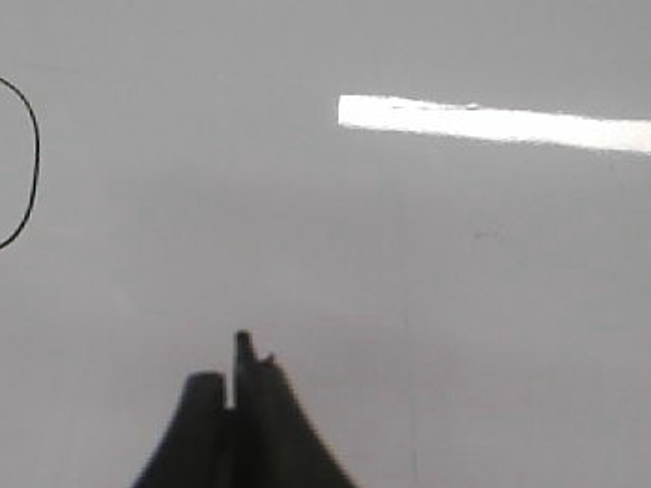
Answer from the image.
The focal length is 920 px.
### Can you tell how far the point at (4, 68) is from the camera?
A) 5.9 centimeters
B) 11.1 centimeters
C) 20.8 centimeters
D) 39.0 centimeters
D

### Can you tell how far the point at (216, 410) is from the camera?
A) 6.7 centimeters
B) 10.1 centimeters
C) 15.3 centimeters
B

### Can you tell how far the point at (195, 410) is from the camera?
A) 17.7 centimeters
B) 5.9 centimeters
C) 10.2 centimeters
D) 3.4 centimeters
C

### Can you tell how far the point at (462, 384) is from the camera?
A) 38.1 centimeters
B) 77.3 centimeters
A

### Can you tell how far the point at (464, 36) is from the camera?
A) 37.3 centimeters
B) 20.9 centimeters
A

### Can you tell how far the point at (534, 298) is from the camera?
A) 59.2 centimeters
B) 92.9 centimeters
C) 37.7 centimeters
C

